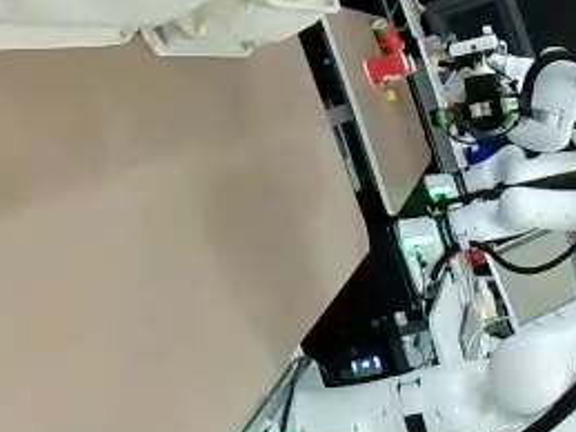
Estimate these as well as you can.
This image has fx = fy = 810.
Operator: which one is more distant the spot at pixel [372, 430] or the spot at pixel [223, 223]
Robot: the spot at pixel [372, 430]
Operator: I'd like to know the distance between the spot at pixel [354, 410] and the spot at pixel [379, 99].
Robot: 154.7 cm
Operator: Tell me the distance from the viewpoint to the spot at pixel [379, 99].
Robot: 249.4 cm
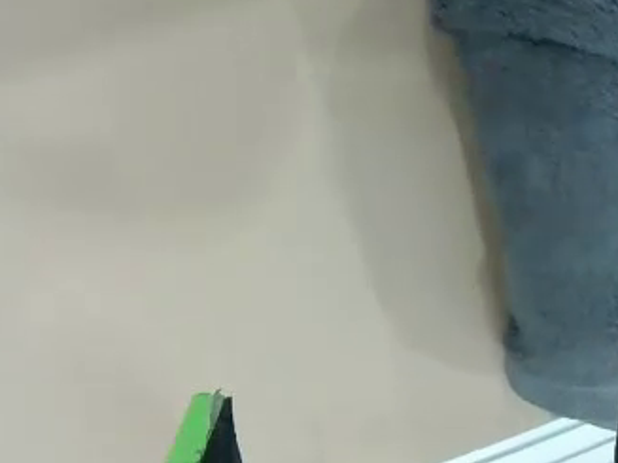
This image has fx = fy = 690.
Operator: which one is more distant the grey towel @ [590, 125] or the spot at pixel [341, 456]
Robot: the spot at pixel [341, 456]
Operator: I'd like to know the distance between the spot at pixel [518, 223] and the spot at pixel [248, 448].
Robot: 15.8 cm
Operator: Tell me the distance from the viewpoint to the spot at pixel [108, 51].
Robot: 23.0 cm
